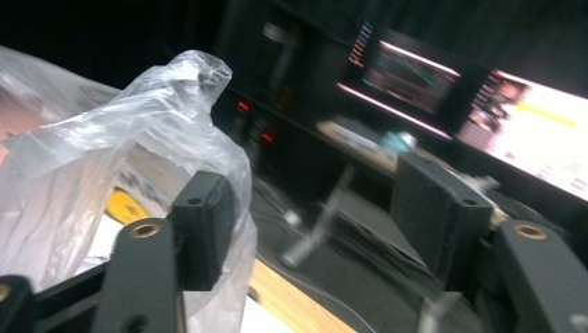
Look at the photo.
- From the camera's viewpoint, is the spot at pixel (524,28) closer in than the spot at pixel (394,14)?
Options: No | Yes
- Yes
- So how far away from us is the spot at pixel (444,40) in this picture?
Options: 3.68 m | 1.72 m
- 1.72 m
- distance from camera to the spot at pixel (210,45)?
Options: 1.50 m | 2.29 m
- 1.50 m
- Which is farther away in this picture, the spot at pixel (298,128) or the spot at pixel (294,72)?
Options: the spot at pixel (298,128) | the spot at pixel (294,72)
- the spot at pixel (294,72)
- Camera-to-spot at pixel (540,160) range?
Options: 1.21 m | 0.55 m
- 1.21 m
- Any idea how far the spot at pixel (298,128) is from the spot at pixel (444,40)?
Options: 2.31 m | 0.59 m | 1.17 m | 0.30 m
- 1.17 m
- Please estimate how far the spot at pixel (394,14) lies from the spot at pixel (210,45).
Options: 1.11 m | 0.53 m
- 1.11 m
- What's the spatial distance between the spot at pixel (524,28) and the spot at pixel (294,72)?
Options: 1.32 m | 0.33 m | 0.52 m | 0.83 m
- 1.32 m
